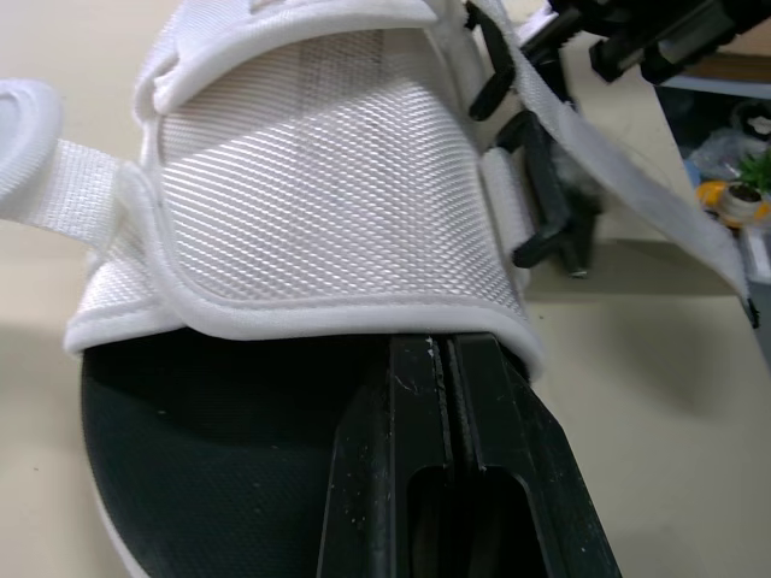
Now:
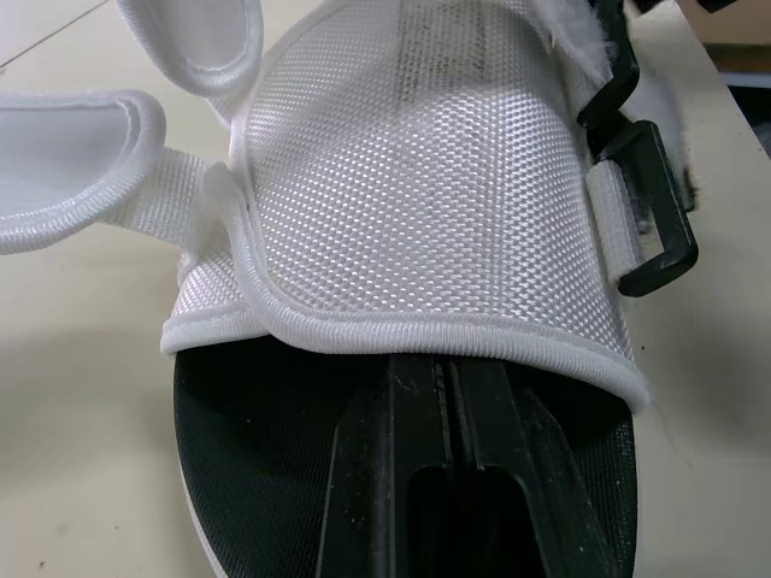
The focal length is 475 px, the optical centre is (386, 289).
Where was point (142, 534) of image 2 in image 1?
[38, 524]
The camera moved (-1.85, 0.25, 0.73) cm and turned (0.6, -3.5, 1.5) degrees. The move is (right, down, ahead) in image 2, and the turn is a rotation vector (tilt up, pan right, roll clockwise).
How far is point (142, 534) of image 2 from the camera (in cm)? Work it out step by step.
Same point in image 1: (38, 524)
Lens distortion: small
Corrected for the turn = (38, 524) rotated by (-0.6, 3.5, -1.5) degrees = (85, 529)
Parallax in x = 85 - 142 = -57 px
Pixels from centre = 85 - 386 = -301 px
Depth = (focal length * move right - pixels from centre * move ahead) / parallax = (475 * (-1.85) - (-301) * 0.73) / (-57) = (-878.75 - (-219.73)) / (-57) = -659.02 / (-57) = 11.6 cm
